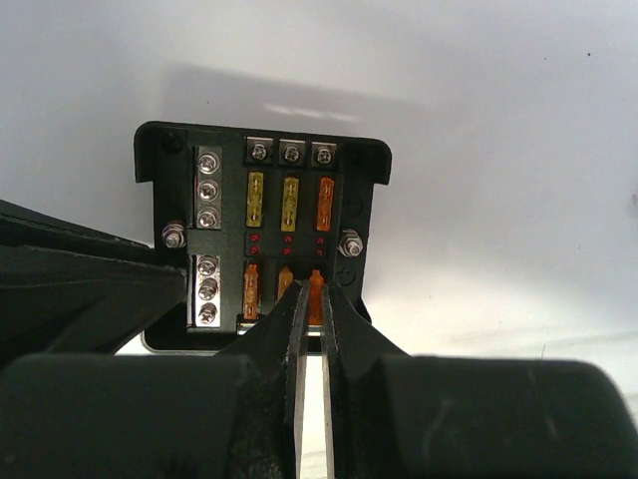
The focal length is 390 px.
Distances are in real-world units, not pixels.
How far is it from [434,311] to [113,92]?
0.562ft

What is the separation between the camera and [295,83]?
159 mm

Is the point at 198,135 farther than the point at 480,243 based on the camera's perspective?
No

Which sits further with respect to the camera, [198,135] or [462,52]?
[462,52]

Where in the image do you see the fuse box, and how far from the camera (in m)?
(221, 261), 0.149 m

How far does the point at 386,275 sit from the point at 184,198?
0.319 ft

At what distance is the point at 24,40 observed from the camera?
0.14 meters

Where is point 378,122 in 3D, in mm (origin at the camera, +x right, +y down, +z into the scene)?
(24, -51, 167)

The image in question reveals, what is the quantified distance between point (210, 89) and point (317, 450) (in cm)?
18.5

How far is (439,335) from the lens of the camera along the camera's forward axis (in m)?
0.20

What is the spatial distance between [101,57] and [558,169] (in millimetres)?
202

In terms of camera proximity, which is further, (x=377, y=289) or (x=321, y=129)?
(x=377, y=289)

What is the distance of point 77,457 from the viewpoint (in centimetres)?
2.9

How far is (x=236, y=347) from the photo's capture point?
0.08 metres

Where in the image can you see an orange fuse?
[316, 284]

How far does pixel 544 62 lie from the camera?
0.551 ft

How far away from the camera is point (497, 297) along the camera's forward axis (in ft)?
0.65

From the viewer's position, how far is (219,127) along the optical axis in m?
0.13

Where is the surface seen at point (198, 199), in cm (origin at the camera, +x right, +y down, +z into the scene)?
(-4.5, -1.6, 14.2)
